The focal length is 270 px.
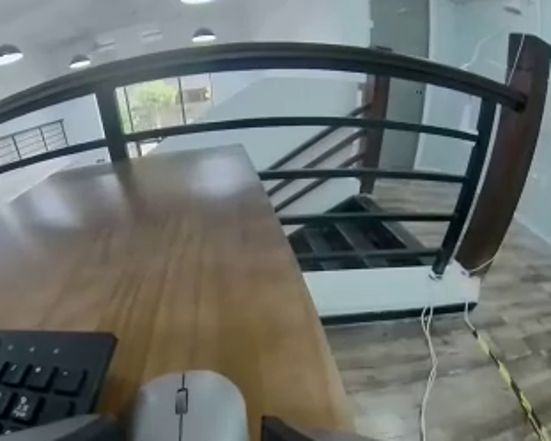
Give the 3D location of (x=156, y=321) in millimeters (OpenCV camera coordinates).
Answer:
(-83, 70, 167)

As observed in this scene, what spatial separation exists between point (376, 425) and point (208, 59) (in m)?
1.276

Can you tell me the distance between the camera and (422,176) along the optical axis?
3.931 ft

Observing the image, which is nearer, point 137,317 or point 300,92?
point 137,317

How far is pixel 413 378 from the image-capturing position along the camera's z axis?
0.957 metres

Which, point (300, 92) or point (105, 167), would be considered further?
point (300, 92)

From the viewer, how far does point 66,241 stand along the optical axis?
277 millimetres

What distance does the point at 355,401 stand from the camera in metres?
0.853

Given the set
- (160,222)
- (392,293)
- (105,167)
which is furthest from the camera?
(392,293)

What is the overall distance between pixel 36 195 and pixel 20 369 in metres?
0.606

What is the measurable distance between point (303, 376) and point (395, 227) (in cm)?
201.5

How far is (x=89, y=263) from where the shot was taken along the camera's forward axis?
0.233 meters

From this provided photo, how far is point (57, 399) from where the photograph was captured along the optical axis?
76 millimetres

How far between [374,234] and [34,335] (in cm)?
217.2

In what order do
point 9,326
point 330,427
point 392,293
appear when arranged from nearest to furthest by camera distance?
1. point 330,427
2. point 9,326
3. point 392,293

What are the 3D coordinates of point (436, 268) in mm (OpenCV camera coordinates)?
(827, 201, 1346)

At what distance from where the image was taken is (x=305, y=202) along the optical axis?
2.673 meters

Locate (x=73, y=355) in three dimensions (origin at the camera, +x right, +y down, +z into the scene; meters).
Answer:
(-0.105, 0.068, 0.102)

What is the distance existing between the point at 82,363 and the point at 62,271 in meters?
0.170

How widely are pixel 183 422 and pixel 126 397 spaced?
0.197 ft

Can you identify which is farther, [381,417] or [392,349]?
[392,349]

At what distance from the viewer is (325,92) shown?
234.1 cm

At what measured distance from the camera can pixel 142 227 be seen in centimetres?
30.9
